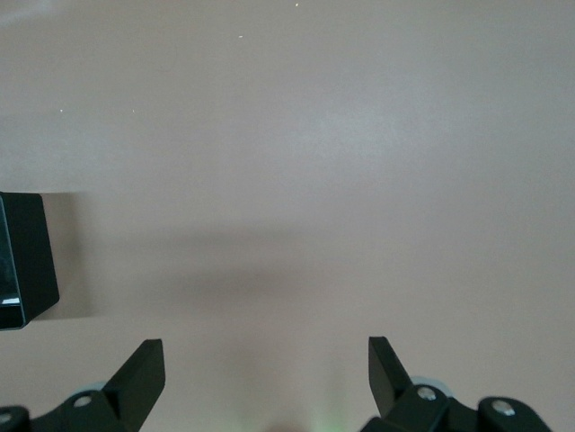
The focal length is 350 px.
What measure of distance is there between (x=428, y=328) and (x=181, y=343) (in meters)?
0.49

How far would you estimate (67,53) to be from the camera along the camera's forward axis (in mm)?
639

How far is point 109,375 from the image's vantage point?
719mm

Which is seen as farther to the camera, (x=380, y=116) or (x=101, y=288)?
(x=101, y=288)

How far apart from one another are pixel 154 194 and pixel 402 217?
0.47 m

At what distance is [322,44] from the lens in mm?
620

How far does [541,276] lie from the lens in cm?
65.8

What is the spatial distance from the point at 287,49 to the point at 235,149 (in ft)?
0.66

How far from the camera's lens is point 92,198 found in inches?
26.46

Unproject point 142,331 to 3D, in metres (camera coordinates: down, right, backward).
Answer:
(0.232, -0.300, -0.704)

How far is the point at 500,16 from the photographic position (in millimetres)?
602

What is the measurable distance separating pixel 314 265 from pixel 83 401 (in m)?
0.58

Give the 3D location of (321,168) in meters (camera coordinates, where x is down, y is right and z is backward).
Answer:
(-0.091, 0.058, -0.649)

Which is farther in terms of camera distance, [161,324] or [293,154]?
[161,324]

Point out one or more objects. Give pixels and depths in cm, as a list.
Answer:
- box (23, 261): 59.8 cm

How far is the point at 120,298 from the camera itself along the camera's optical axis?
69.6 centimetres

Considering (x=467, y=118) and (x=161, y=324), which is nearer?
(x=467, y=118)

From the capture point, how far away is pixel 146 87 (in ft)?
2.11
